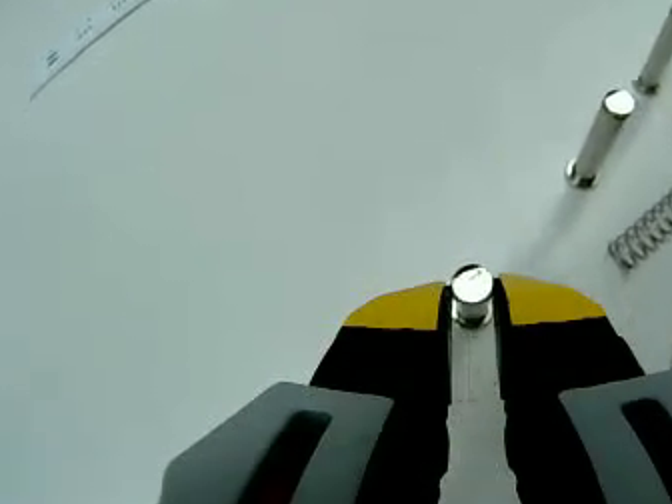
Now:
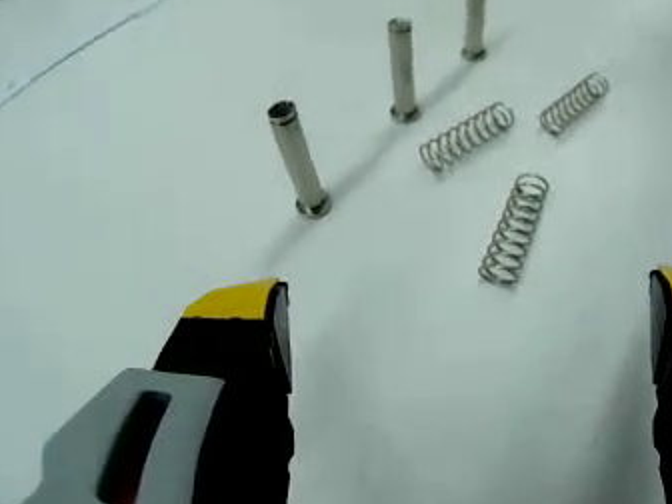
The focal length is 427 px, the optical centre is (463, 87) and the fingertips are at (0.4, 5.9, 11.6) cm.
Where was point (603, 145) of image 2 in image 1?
out of view
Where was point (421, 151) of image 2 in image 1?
[610, 240]
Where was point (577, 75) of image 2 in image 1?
out of view
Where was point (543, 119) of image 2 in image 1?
out of view
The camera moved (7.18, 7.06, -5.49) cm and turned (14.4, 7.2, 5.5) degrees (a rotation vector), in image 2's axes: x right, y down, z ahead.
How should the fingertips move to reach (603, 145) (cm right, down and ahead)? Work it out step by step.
Same point in image 1: out of view, so can't triangulate
Depth ≈ 22.1 cm
Right of the camera ≈ 7.5 cm
Down from the camera ≈ 3.1 cm
Offset = (right, down, depth) - fingertips = (7.5, 3.1, 22.1) - (0.4, 5.9, 11.6) = (7.1, -2.8, 10.5) cm
Between the fingers? no
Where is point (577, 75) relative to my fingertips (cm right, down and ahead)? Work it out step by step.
Same point in image 1: out of view, so can't triangulate
Depth ≈ 27.4 cm
Right of the camera = (x - centre x) · depth / focal length = (577 - 463) · 27.4 / 427 = 7.3 cm
Down from the camera = (y - centre y) · depth / focal length = (75 - 87) · 27.4 / 427 = -0.8 cm
Offset = (right, down, depth) - fingertips = (7.3, -0.8, 27.4) - (0.4, 5.9, 11.6) = (6.9, -6.7, 15.8) cm
Between the fingers? no
